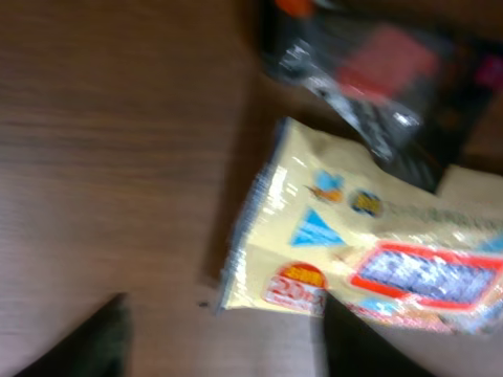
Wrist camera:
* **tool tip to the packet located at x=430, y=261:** 15 centimeters.
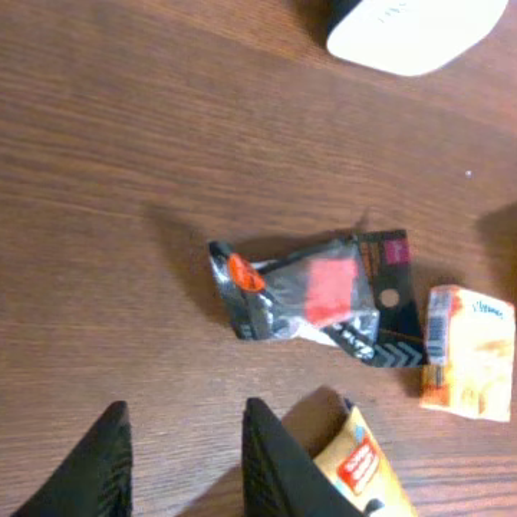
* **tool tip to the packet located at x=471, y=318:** 24 centimeters.
